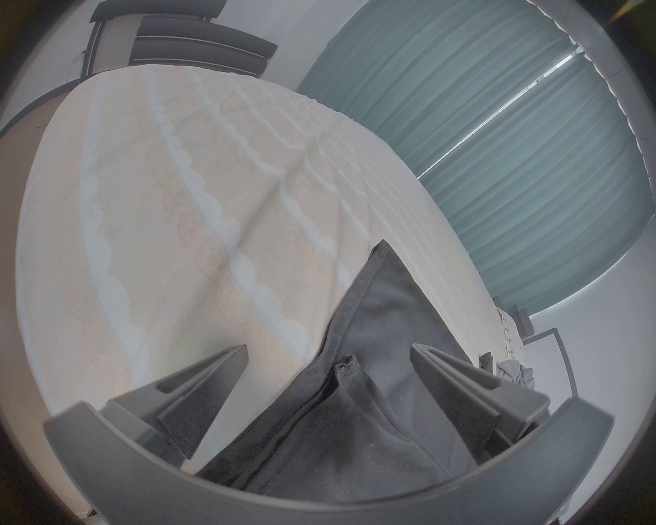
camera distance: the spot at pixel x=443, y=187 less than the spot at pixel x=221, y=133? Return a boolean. False
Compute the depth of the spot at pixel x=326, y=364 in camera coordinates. The camera is 102 mm from the spot at pixel x=326, y=364.
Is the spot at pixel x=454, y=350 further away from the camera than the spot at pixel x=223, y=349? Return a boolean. True
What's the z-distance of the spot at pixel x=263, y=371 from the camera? Depth: 87 mm.
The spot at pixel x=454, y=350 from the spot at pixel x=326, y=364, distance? My estimate is 236 mm.
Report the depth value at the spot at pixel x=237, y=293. It's about 99 mm away.
